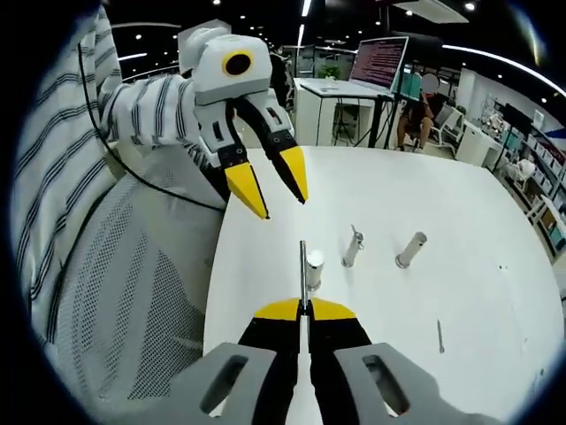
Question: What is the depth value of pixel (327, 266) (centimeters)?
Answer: 25.5 centimeters

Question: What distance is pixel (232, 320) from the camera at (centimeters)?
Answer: 19.8 centimeters

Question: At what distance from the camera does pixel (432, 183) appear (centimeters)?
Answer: 41.3 centimeters

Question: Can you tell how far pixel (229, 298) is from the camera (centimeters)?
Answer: 21.8 centimeters

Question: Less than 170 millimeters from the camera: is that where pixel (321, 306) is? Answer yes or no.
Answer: yes

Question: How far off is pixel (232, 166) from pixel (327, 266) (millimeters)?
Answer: 187 millimeters

